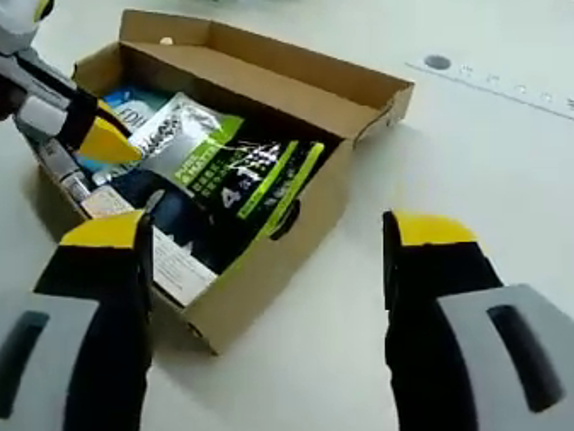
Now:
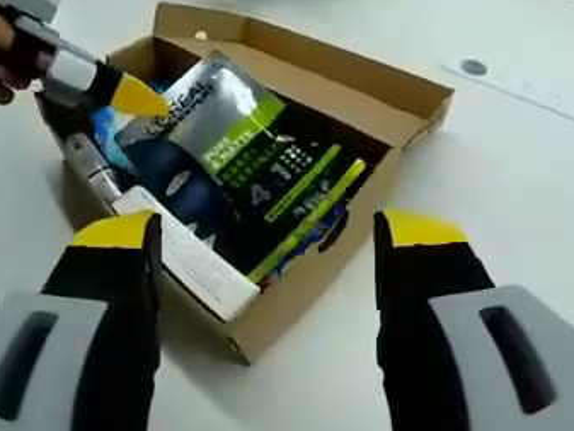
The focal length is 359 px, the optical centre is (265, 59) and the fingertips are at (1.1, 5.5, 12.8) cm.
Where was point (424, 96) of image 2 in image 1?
[381, 89]
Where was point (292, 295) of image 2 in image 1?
[251, 283]
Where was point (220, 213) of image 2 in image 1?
[194, 222]
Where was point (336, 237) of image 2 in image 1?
[290, 226]
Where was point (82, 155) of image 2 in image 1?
[55, 160]
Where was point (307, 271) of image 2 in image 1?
[263, 259]
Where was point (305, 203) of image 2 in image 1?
[271, 199]
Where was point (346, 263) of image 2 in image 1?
[310, 254]
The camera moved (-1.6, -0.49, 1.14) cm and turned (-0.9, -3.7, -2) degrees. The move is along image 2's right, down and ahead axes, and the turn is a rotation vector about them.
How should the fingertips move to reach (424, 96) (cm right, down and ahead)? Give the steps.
Match in image 1: (381, 89)
Lens distortion: too large to triangulate
Depth by eye ~ 34.6 cm
Right of the camera ~ 16.6 cm
Down from the camera ~ 3.9 cm
From the fingertips = (right, down, depth) - fingertips = (16.6, 3.9, 34.6) - (1.1, 5.5, 12.8) = (15.5, -1.6, 21.8) cm
Would the fingertips close on that exact spot? no
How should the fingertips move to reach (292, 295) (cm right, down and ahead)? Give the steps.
Match in image 1: (251, 283)
Lens distortion: too large to triangulate
Depth by eye ~ 16.3 cm
Right of the camera ~ 1.4 cm
Down from the camera ~ 12.8 cm
From the fingertips = (right, down, depth) - fingertips = (1.4, 12.8, 16.3) - (1.1, 5.5, 12.8) = (0.3, 7.3, 3.5) cm
Would the fingertips close on that exact spot? no
